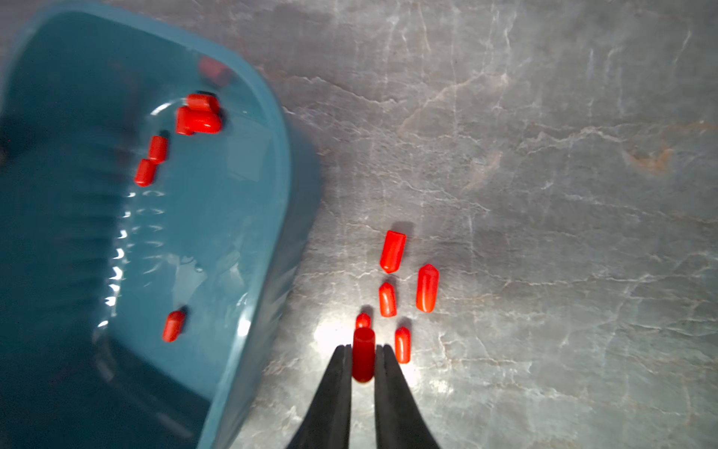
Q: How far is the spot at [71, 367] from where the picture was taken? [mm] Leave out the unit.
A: 185
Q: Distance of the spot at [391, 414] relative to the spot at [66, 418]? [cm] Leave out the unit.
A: 24.1
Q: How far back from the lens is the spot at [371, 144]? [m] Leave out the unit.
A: 0.153
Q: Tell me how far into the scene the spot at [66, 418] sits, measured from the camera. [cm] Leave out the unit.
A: 16.8
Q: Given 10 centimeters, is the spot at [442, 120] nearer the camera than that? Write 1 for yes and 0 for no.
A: 0
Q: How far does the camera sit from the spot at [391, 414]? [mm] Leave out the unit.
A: 67
